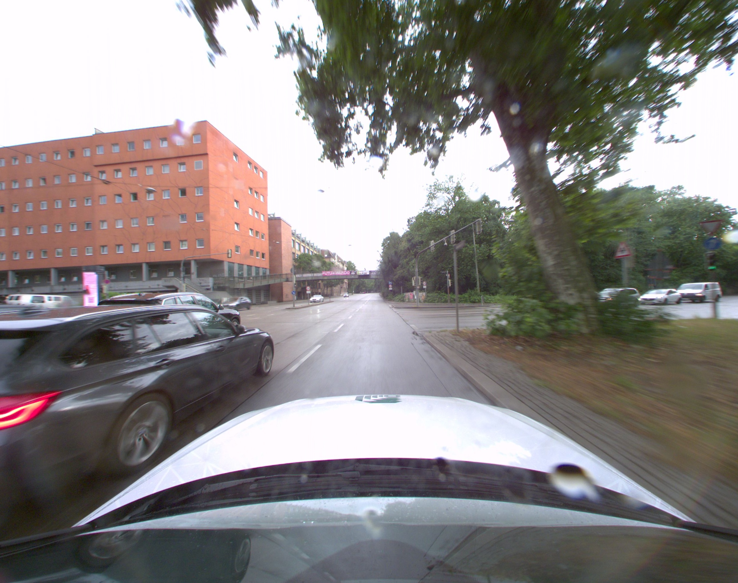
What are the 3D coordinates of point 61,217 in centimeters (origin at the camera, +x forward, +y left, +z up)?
(4477, 5078, 1159)

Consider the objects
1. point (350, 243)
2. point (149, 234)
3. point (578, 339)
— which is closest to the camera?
point (578, 339)

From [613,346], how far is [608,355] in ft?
3.49

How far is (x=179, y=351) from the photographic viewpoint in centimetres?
303

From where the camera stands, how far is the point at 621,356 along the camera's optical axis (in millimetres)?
5735

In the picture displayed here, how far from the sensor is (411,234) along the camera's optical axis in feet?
174

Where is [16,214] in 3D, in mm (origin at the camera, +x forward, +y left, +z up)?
(46041, 59637, 12442)

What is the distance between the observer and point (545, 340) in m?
7.25

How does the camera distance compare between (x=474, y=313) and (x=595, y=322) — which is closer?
(x=595, y=322)

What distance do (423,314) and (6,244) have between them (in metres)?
70.8

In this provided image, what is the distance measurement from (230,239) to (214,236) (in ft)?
12.4

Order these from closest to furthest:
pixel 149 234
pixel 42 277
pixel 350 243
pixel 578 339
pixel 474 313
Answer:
pixel 578 339 < pixel 474 313 < pixel 350 243 < pixel 149 234 < pixel 42 277

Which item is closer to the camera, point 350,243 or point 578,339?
point 578,339

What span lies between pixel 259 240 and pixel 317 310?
35.9 m

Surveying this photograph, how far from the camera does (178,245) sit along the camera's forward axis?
137 ft

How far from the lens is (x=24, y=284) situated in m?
49.6

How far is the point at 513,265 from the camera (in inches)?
350

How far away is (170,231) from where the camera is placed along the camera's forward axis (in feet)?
138

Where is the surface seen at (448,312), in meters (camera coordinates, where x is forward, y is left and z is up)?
(21.15, -5.73, -1.71)

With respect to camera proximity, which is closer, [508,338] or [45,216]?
[508,338]

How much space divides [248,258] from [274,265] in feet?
41.7

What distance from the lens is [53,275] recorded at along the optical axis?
45073 mm

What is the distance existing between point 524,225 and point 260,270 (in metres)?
52.9
